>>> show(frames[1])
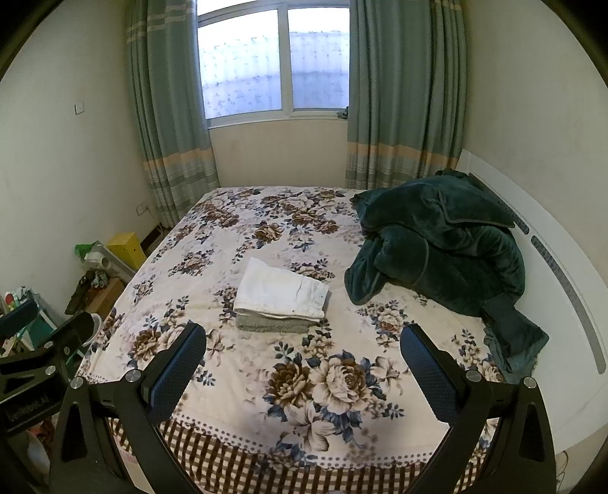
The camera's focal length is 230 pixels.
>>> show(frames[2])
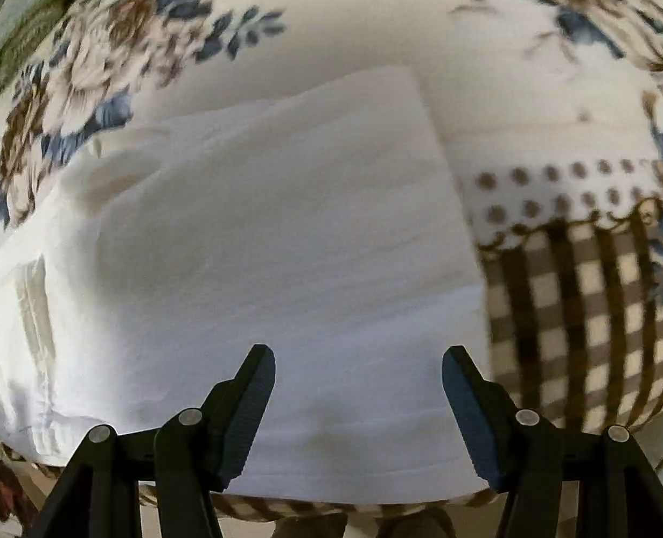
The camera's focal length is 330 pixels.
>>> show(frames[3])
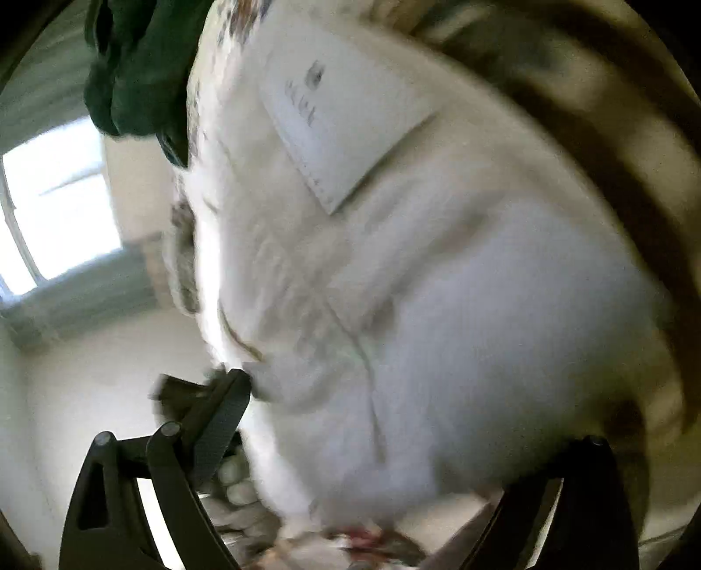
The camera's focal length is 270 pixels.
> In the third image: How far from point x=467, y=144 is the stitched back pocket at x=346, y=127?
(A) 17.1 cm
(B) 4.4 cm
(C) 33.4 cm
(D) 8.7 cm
B
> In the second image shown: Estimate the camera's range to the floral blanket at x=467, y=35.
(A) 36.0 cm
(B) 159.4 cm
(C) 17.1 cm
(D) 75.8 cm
C
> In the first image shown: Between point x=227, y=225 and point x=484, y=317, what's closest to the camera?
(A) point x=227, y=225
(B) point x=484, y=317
B
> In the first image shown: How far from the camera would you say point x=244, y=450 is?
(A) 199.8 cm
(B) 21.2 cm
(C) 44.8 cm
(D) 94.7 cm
C
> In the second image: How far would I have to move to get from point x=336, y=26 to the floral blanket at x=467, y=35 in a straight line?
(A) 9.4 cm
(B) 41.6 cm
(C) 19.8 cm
A
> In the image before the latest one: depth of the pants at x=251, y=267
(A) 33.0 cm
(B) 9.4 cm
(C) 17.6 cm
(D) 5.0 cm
C
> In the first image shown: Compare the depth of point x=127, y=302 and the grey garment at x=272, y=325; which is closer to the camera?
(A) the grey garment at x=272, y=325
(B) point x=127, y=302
A
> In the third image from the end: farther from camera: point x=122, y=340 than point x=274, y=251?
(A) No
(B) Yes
A
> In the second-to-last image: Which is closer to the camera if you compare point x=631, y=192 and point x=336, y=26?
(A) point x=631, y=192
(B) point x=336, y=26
A
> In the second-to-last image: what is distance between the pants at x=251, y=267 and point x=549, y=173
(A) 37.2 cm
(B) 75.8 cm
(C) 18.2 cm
C
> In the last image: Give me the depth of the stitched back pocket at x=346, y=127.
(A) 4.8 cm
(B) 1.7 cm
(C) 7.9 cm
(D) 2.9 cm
C
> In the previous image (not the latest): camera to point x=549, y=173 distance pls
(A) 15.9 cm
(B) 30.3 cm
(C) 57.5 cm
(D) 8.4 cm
A
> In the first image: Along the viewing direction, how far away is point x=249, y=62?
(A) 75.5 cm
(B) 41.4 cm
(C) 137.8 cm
C
